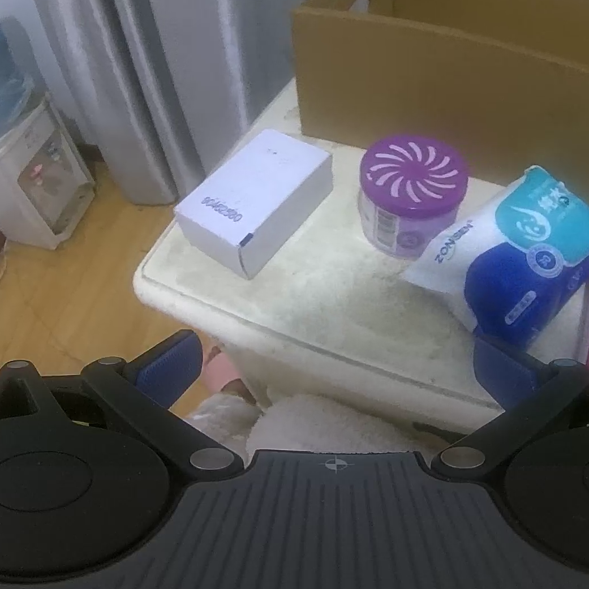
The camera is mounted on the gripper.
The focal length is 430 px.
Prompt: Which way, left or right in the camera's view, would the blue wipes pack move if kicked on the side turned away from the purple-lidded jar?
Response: left

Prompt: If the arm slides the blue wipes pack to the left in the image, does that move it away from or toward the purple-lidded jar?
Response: toward

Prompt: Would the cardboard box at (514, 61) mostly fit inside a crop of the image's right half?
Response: yes

